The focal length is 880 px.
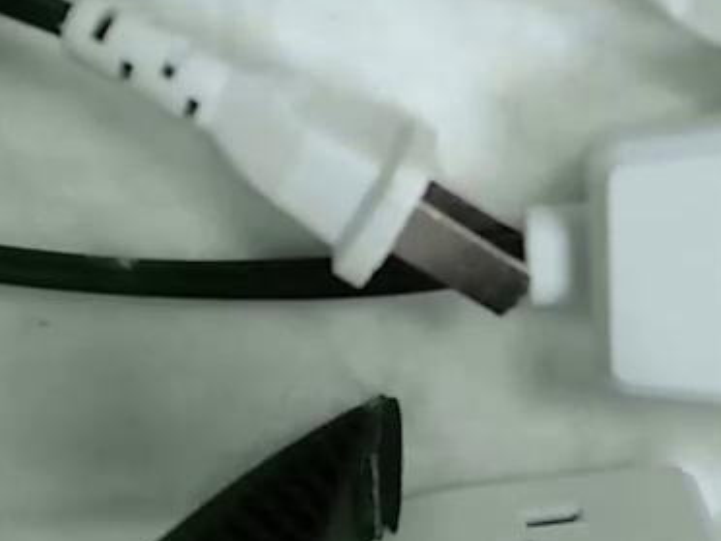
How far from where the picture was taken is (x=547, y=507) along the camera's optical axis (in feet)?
0.37

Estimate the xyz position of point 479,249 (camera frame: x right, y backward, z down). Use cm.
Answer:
(1.3, -9.3, -0.2)

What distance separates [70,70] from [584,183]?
63mm

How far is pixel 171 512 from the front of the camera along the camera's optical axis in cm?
13.0

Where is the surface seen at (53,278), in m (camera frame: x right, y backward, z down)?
(-0.038, -0.113, 0.001)

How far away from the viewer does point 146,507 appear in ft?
0.43

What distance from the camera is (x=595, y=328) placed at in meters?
0.10

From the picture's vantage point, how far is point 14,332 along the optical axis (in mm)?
122

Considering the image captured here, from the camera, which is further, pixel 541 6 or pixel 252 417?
pixel 252 417

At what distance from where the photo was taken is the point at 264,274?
111mm

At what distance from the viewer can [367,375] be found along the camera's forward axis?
0.388 feet

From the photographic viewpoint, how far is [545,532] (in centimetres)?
11.0

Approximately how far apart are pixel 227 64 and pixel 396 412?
0.05 metres

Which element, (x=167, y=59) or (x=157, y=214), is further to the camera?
(x=157, y=214)

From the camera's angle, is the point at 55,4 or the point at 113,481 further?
the point at 113,481

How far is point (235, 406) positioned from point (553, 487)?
45mm

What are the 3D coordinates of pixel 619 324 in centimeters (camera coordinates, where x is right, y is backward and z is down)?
(2.8, -9.2, 0.6)

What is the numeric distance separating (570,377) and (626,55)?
41 mm

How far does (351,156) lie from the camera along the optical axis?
0.09m

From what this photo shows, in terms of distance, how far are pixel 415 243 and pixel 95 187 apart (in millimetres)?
44

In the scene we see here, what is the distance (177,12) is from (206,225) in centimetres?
2.5
